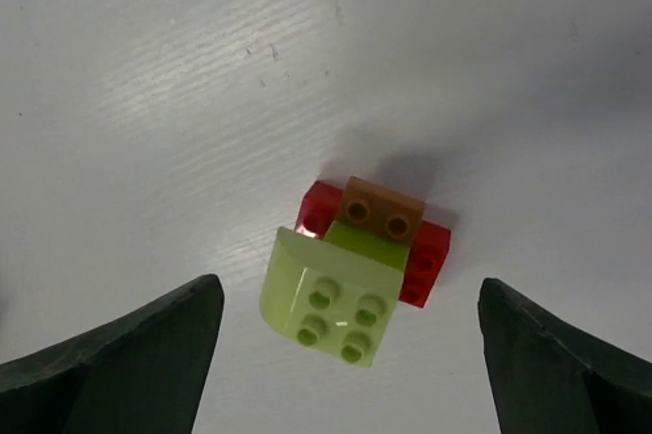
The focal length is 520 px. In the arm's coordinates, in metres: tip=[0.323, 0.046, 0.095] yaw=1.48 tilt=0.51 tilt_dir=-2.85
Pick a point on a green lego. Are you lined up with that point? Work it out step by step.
Green lego: pixel (327, 296)
Where the gripper would land: (383, 219)
Error right in the image ≈ -0.012 m
Error up in the image ≈ -0.013 m
Image right, in the arm's axes = (cos(yaw), sin(yaw)) = (cos(1.48), sin(1.48)) = (0.091, 0.996)
Image up, in the arm's axes = (-sin(yaw), cos(yaw)) = (-0.996, 0.091)
Move = error right · image right + error up · image up = -0.012 · (0.091, 0.996) + (-0.013) · (-0.996, 0.091) = (0.012, -0.013) m
New position = tip + move = (0.323, 0.046) + (0.012, -0.013) = (0.335, 0.033) m
Distance to move = √(0.012² + (-0.013)²) = 0.018 m
Lined up (within 0.02 m)? 0.018 < 0.02, so yes
